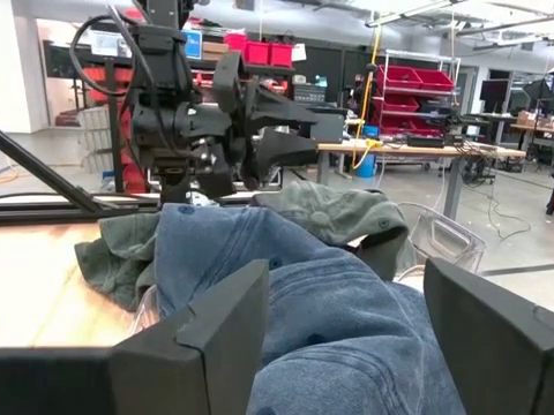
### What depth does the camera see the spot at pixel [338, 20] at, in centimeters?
The camera is 504.6 cm from the spot at pixel [338, 20].

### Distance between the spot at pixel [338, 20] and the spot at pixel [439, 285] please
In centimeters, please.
~564.9 cm

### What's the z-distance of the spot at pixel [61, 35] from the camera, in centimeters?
About 490.5 cm.

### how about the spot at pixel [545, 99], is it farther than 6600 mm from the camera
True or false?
false

